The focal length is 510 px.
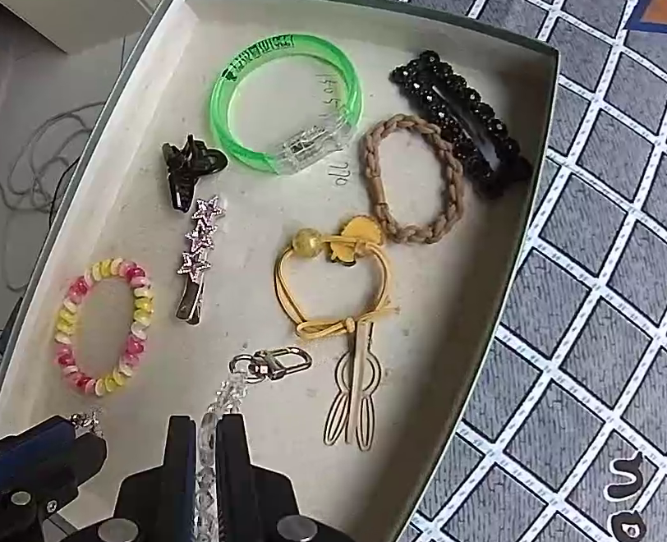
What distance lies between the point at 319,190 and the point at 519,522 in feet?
0.59

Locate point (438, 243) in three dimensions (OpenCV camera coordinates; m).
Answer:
(0.047, -0.012, 0.224)

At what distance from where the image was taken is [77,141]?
982mm

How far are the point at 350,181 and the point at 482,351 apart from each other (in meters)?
0.10

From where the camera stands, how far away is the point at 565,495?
195 mm

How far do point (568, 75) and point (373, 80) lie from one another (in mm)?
105

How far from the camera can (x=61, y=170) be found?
38.28 inches

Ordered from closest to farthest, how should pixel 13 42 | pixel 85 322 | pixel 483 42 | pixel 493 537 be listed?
pixel 493 537, pixel 483 42, pixel 85 322, pixel 13 42

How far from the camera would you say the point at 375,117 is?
0.24 metres

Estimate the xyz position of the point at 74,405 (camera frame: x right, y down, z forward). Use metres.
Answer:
(-0.139, 0.074, 0.243)

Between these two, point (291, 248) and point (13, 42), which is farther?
point (13, 42)

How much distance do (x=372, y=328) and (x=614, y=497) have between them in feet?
0.47

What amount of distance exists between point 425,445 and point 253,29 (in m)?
0.24

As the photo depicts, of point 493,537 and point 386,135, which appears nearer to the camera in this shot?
point 493,537

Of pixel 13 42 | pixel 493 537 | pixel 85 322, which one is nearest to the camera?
pixel 493 537

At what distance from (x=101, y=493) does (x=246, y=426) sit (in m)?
0.09

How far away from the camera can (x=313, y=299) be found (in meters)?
0.23

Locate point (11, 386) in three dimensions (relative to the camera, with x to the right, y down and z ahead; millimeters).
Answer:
(-173, 63, 229)

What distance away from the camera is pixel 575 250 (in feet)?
0.71

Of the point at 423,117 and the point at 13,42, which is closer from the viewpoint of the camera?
the point at 423,117

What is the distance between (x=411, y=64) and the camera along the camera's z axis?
0.24 m

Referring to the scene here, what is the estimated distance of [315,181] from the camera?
0.24 meters

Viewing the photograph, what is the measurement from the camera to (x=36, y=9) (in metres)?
0.85
